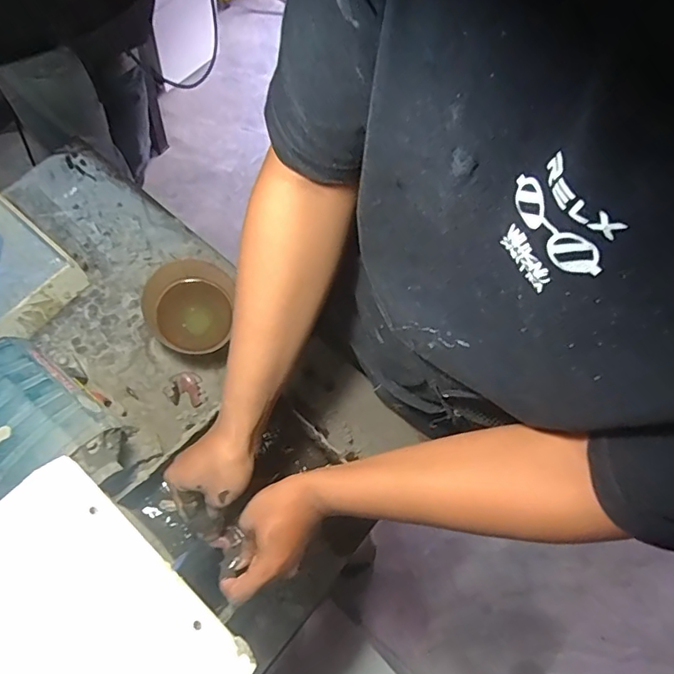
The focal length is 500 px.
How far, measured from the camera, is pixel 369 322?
0.516 m

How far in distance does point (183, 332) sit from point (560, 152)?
510 millimetres

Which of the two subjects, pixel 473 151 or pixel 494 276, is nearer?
pixel 473 151

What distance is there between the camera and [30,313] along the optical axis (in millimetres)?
609

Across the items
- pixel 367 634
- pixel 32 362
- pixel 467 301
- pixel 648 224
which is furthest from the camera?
pixel 367 634

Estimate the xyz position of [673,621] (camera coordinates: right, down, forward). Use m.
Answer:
(0.884, 0.758, 1.333)

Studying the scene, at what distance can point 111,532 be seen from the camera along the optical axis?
0.308 metres

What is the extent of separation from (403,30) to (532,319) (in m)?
0.178

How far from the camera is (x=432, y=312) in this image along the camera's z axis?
393mm

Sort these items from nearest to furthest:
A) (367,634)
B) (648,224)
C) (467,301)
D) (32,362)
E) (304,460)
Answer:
(648,224) → (467,301) → (32,362) → (304,460) → (367,634)

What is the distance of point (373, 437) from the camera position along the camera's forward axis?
68.3 centimetres

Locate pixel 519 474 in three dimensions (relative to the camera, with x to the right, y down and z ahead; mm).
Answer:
(137, 105, 380)

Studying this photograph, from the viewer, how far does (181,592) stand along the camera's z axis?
1.007 ft

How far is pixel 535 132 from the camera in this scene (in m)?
0.252

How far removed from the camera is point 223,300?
25.90 inches

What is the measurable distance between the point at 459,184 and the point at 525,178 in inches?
1.48

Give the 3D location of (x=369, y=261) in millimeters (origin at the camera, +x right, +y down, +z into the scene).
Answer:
(25, -59, 409)

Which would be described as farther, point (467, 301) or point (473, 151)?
point (467, 301)

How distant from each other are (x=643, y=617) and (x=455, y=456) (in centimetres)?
133.3

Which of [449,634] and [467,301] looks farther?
[449,634]

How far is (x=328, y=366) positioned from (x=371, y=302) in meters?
0.205

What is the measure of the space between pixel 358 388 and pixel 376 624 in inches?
34.49

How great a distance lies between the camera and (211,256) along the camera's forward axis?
715 mm
